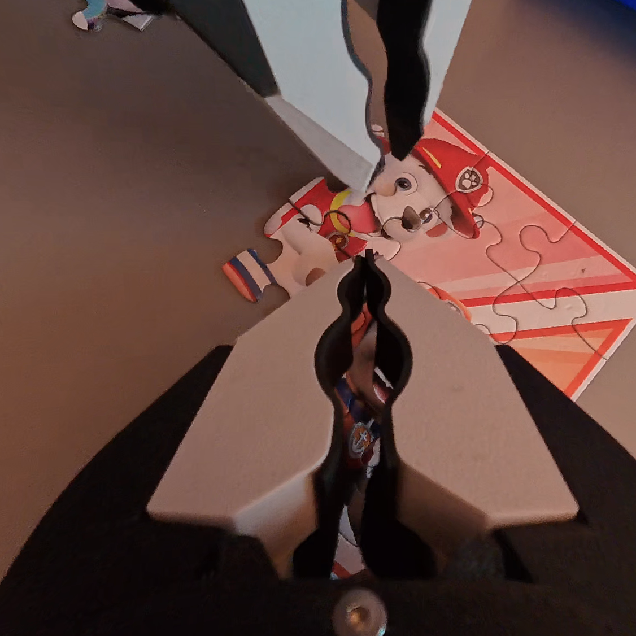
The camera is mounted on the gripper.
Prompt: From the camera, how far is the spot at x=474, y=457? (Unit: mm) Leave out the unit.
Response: 70

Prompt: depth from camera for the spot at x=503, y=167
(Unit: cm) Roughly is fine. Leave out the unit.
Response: 16

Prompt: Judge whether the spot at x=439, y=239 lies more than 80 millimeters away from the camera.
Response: yep

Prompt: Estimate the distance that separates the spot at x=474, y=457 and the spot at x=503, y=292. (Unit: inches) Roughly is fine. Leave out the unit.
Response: 4

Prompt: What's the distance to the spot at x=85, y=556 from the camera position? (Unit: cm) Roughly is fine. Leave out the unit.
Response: 6

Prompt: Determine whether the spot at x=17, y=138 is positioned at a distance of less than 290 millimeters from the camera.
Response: yep

